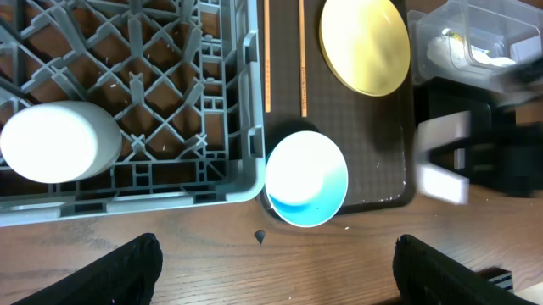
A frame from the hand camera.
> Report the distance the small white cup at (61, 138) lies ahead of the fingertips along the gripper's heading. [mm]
Roughly 110 mm
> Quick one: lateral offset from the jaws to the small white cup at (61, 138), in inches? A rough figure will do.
Left: 6 in
